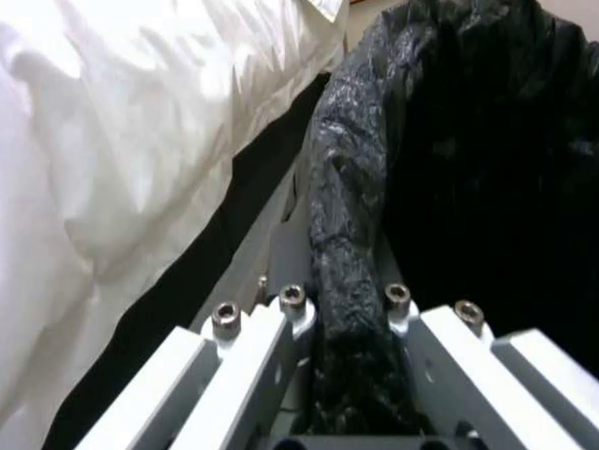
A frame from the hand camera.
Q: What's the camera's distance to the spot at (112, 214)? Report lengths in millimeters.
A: 274 millimeters
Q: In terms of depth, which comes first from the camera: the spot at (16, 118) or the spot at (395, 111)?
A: the spot at (395, 111)
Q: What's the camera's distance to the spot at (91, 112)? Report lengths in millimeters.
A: 257 millimeters
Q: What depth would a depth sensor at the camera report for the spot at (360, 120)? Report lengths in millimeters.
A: 121 millimeters
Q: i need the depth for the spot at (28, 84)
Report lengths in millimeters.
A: 221 millimeters
